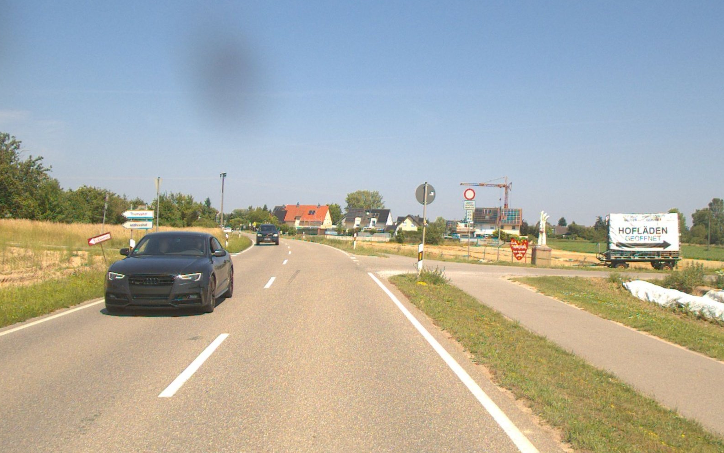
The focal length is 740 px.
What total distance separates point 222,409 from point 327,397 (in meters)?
0.95

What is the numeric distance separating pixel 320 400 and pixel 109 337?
458 centimetres

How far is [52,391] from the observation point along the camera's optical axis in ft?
22.4

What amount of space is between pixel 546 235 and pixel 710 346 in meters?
28.2

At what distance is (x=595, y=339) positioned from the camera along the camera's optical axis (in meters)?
12.5

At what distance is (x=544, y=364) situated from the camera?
875 cm

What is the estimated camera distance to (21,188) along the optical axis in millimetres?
61960

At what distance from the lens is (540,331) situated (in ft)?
42.3

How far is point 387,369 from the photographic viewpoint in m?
8.01

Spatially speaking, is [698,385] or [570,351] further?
[570,351]

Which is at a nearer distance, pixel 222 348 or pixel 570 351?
pixel 222 348

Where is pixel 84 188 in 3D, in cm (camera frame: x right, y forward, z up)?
(-2987, 7950, 389)

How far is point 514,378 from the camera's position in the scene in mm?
7488

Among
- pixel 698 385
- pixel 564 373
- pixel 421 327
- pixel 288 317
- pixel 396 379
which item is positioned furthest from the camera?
pixel 288 317

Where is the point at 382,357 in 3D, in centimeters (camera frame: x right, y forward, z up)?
(25, 874, -147)

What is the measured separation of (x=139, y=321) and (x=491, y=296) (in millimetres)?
10195

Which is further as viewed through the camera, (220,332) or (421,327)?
(421,327)

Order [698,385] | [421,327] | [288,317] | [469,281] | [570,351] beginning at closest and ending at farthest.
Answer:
[698,385]
[570,351]
[421,327]
[288,317]
[469,281]

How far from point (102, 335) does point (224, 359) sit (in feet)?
8.63

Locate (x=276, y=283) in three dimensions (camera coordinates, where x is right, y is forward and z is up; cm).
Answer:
(-231, 1987, -146)

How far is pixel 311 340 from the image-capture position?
1002 centimetres

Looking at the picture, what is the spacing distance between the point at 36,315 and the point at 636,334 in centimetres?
1043

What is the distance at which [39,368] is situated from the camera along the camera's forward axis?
7882mm
